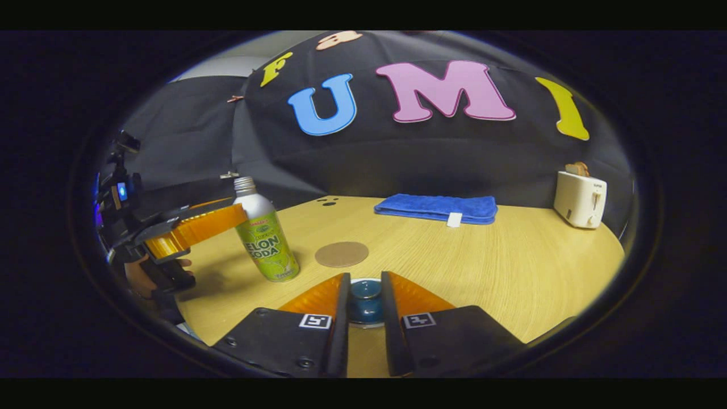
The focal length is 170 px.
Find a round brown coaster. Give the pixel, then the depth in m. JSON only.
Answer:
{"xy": [341, 254], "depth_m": 0.314}

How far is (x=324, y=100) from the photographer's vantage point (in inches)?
18.30

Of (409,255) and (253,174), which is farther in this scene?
(253,174)

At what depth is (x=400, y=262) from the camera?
265 mm

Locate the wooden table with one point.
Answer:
(511, 267)

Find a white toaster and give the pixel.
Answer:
[579, 199]

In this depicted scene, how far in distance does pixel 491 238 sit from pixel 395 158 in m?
0.40

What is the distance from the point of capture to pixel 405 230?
37.4 centimetres

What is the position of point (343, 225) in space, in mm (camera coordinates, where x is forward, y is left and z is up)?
(453, 54, -23)

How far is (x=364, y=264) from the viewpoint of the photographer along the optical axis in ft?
0.90

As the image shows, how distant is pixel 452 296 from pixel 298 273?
9.37 inches

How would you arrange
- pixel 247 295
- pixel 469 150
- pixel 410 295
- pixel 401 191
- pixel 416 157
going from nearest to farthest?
pixel 410 295, pixel 247 295, pixel 469 150, pixel 416 157, pixel 401 191

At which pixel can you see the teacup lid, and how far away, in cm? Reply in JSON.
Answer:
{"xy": [365, 293], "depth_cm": 11.6}

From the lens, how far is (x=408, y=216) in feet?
1.49

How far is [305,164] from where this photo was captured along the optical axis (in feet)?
2.46

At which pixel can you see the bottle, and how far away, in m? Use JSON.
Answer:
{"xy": [266, 238], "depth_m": 0.192}

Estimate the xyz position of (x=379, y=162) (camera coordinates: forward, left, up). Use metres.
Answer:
(0.565, -0.054, 0.217)

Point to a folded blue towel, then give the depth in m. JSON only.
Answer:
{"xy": [436, 207], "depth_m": 0.436}

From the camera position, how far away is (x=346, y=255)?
307 mm

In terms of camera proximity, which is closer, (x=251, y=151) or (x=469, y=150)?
(x=469, y=150)

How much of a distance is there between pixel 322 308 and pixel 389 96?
1.837ft

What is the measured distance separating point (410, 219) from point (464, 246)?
7.23 inches

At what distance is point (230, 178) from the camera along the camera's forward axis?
0.57 m
